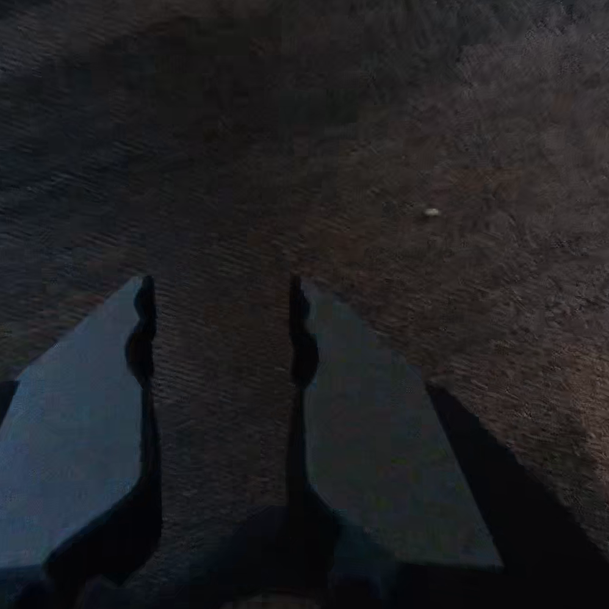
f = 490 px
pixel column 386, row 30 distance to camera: 57.0 cm
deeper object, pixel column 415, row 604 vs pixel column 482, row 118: Pixel column 482, row 118
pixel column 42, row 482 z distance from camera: 6.6 cm
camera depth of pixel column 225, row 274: 50.8 cm
